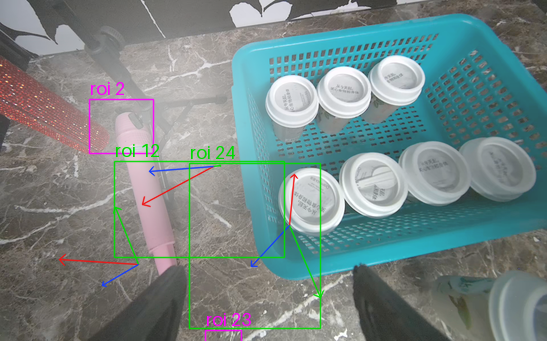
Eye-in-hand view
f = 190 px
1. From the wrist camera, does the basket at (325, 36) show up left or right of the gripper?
Right.
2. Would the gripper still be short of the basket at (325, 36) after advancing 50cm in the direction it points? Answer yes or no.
No.
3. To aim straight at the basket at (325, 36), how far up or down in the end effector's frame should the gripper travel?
Up 11.7cm.
